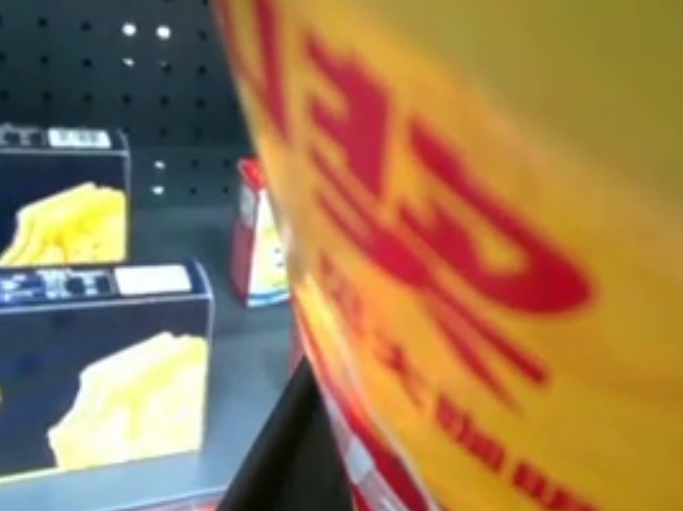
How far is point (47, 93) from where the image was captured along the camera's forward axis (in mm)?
582

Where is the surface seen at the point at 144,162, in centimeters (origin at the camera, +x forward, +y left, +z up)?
(61.6, 13.0, 6.2)

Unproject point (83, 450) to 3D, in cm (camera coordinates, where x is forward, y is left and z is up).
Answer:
(43.2, 12.2, -9.5)

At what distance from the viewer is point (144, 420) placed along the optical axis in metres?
0.436

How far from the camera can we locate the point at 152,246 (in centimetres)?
59.5

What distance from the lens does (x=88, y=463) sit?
43.9cm

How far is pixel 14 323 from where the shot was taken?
0.385 metres

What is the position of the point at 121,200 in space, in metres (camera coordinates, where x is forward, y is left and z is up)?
(0.519, 0.122, 0.030)

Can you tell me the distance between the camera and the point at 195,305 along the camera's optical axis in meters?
0.409

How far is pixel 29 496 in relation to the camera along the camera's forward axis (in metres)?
0.423

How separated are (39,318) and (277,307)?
189mm

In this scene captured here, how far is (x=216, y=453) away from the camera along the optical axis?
458 mm

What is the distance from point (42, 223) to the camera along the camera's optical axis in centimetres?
51.2
